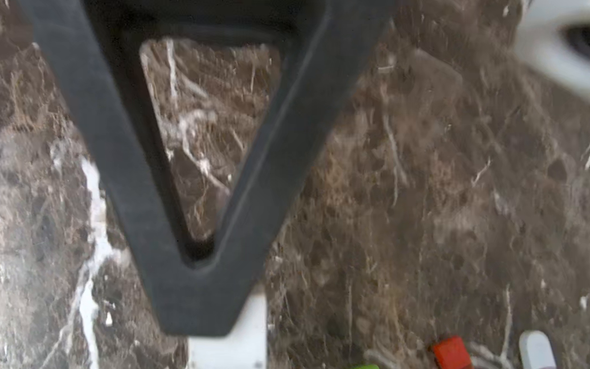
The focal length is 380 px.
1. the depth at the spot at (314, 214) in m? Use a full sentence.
Measured from the camera, the spot at (314, 214) is 0.245 m away.
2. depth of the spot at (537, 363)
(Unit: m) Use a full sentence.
The camera sees the spot at (537, 363) at a depth of 0.255 m.
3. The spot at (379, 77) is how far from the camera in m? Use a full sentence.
The camera is separated from the spot at (379, 77) by 0.287 m.
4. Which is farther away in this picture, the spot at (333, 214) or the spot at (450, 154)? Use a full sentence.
Of the spot at (333, 214) and the spot at (450, 154), the one sitting further away is the spot at (450, 154).
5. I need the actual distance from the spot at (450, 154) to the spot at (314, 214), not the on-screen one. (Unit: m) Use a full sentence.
A straight line from the spot at (450, 154) to the spot at (314, 214) would be 0.108 m long.
